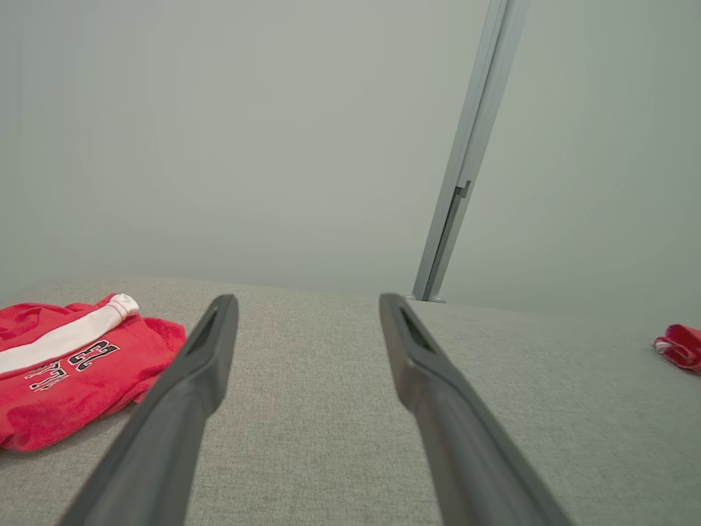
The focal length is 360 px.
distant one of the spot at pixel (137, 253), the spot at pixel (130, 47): spot at pixel (137, 253)
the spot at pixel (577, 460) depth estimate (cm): 28.5
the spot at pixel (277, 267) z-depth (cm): 75.9
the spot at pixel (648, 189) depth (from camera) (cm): 78.4
